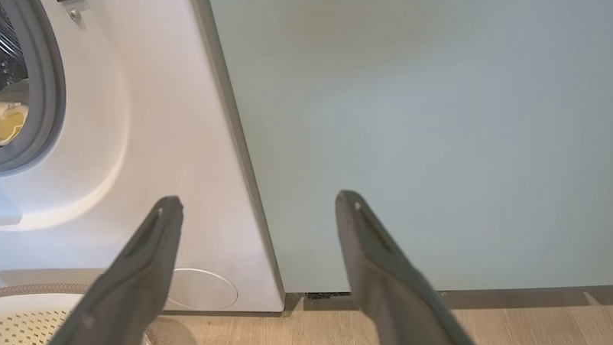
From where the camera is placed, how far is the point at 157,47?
0.267 metres

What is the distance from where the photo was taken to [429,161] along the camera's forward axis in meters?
0.342

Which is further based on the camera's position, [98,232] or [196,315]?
[196,315]

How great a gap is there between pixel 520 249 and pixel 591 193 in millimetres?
92

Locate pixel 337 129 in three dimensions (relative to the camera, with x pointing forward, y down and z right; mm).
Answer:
(319, -36, 26)

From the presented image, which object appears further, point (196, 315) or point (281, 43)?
point (196, 315)

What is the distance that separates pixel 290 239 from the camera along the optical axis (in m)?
0.418

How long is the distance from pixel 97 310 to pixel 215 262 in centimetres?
40.6

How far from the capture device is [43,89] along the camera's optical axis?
31.1 centimetres

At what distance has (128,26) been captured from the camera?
0.840 ft

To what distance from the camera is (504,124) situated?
0.315m

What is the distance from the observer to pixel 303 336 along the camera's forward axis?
1.756ft

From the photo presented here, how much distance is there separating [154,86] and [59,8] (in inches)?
3.73

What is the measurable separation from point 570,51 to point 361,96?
0.145 m

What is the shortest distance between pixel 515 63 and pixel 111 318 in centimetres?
30.1

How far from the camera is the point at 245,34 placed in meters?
0.263

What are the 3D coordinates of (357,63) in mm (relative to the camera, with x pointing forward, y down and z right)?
(278, -80, 37)

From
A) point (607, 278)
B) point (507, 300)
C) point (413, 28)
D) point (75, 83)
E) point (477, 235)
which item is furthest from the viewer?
point (507, 300)

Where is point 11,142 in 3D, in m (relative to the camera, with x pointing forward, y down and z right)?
(0.357, -0.031, -0.313)

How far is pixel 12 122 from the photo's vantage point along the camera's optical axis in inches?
14.77

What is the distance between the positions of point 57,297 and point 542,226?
22.69 inches

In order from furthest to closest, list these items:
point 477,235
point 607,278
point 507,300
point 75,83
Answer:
point 507,300, point 607,278, point 477,235, point 75,83
